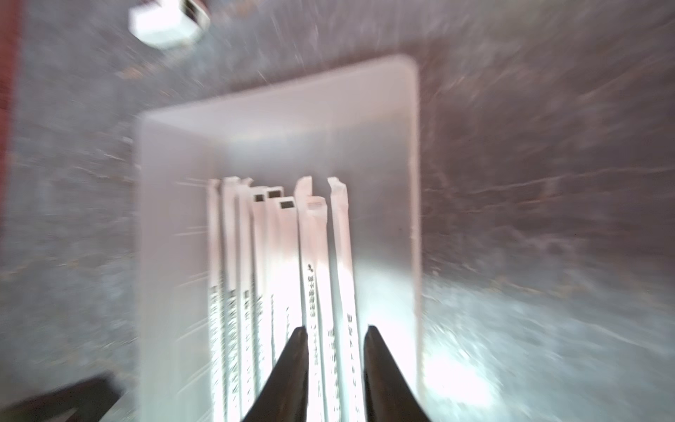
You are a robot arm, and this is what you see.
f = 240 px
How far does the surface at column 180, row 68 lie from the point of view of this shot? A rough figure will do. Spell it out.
Nine inches.
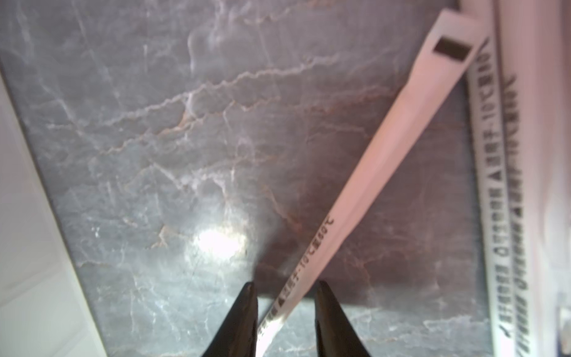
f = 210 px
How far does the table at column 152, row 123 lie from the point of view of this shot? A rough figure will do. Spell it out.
Three inches.
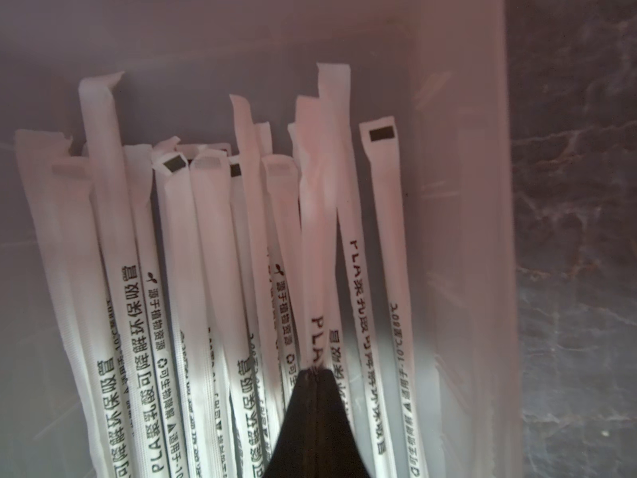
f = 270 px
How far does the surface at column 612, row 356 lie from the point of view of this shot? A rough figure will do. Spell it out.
Five inches.
